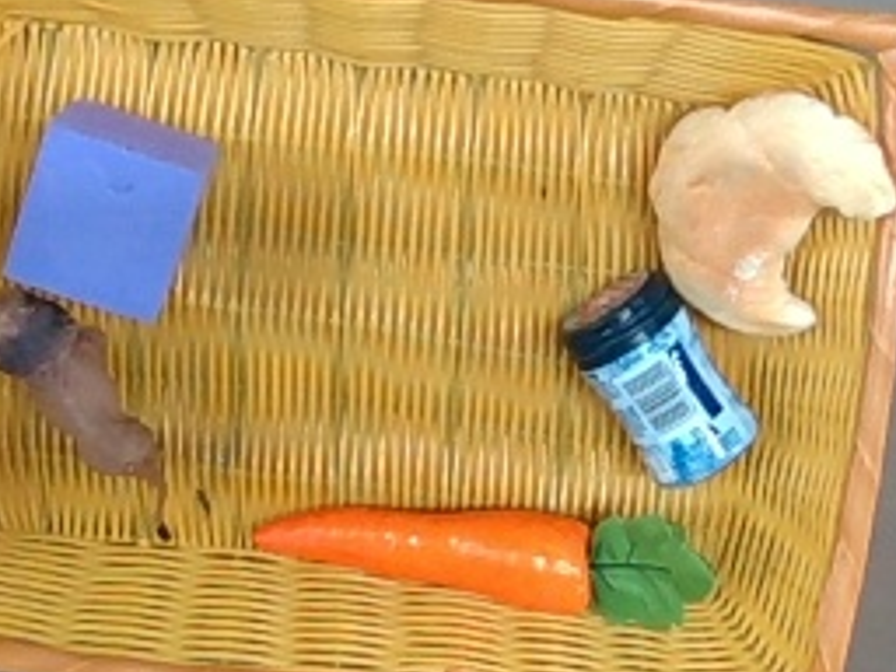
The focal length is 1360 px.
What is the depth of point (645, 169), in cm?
54.9
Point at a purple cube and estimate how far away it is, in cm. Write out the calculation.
Location: (113, 201)
Edges: (77, 300), (139, 121)
Apparent size = √((139 − 77)² + (300 − 121)²) = 189 px
True size ≈ 7.1 cm
Depth = focal length × true size ÷ apparent size = 1360 × 7.1 ÷ 189 = 51.1 cm
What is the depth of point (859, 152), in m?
0.486
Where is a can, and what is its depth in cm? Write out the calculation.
Location: (635, 341)
Edges: (603, 295), (720, 469)
Apparent size = √((720 − 603)² + (469 − 295)²) = 210 px
True size ≈ 8.3 cm
Depth = focal length × true size ÷ apparent size = 1360 × 8.3 ÷ 210 = 53.8 cm
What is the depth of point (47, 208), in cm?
49.1
